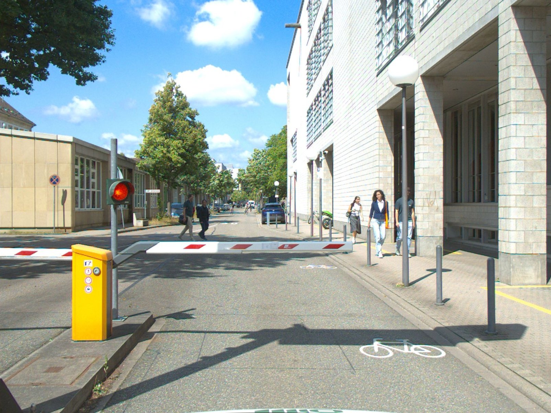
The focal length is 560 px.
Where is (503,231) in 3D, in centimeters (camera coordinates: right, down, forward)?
(421, 44, 1033)

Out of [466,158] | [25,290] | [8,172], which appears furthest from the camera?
[8,172]

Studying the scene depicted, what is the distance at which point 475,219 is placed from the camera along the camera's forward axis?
60.2 feet

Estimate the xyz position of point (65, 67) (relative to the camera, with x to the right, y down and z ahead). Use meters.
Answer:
(-6.30, -3.96, 16.58)

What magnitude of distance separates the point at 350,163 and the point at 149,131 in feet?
65.4

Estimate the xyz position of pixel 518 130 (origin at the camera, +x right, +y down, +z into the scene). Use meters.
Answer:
(4.31, -1.28, 9.92)

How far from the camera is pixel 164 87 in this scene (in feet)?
151

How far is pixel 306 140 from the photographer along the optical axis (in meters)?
47.7

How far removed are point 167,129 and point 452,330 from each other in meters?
39.9

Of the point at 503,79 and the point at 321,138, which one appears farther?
the point at 321,138

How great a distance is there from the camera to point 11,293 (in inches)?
363

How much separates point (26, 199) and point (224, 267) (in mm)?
21504

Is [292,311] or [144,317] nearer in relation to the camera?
[144,317]

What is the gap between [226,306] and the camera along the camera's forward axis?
26.7 feet

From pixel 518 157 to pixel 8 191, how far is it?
2781 cm

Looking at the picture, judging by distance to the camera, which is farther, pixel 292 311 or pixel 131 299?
pixel 131 299

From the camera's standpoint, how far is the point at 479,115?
1898 cm

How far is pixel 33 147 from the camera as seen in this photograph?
30357 mm

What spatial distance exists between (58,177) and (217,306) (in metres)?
24.7

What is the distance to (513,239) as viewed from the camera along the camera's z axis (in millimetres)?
9929

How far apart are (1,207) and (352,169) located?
62.9 feet

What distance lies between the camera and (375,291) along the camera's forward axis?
9.71m

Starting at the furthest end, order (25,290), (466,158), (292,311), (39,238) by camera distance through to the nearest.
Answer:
(39,238) → (466,158) → (25,290) → (292,311)
